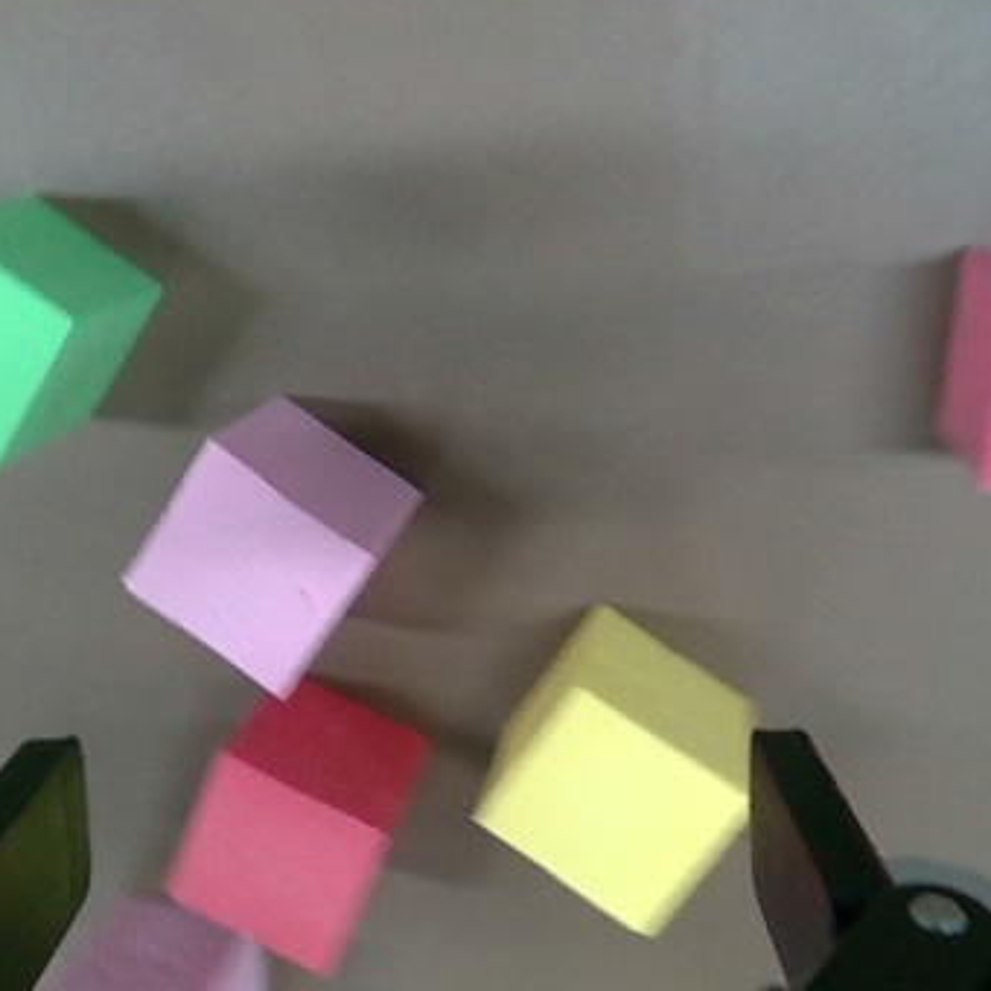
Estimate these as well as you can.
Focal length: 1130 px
Prompt: By how much, and which way, is the red block near (301, 803) off to the side of the gripper (cm)?
Response: left 5.0 cm

Prompt: Need depth of the green block near (4, 322) from the camera. [cm]
Response: 34.6 cm

Prompt: Does the yellow block near (619, 759) lie on the left-hand or right-hand side of the gripper?
Response: right

Prompt: If the end effector should aim straight at the green block near (4, 322), what in-plane move is needed (cm)?
Response: left 13.8 cm, up 4.5 cm

Prompt: tool tip to the pink block near (284, 514), distance please
[cm]
Response: 18.8 cm

